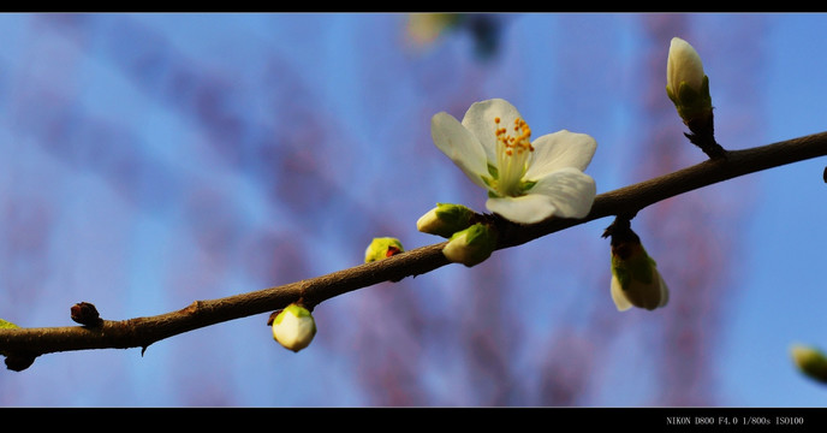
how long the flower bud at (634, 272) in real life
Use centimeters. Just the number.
1.3

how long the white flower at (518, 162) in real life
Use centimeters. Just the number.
2.5

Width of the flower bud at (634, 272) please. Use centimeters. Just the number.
0.7

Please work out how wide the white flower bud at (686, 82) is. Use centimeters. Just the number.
0.6

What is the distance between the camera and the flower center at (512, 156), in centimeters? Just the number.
13.3

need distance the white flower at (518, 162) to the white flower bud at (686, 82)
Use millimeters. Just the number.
25

